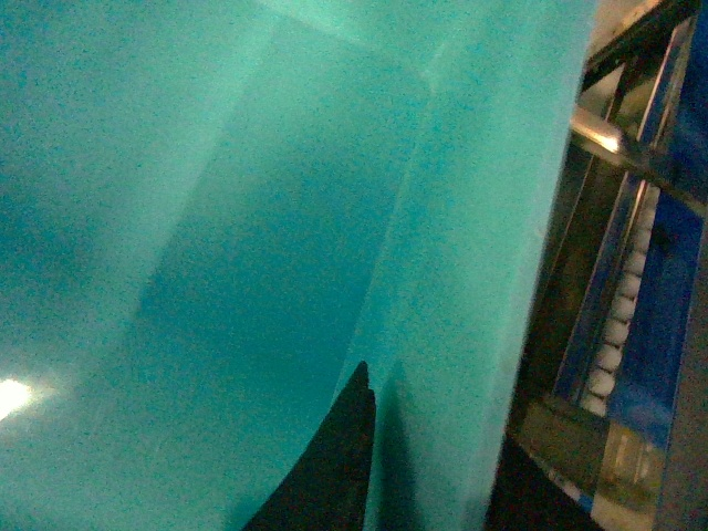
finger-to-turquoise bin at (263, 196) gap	10.0 centimetres
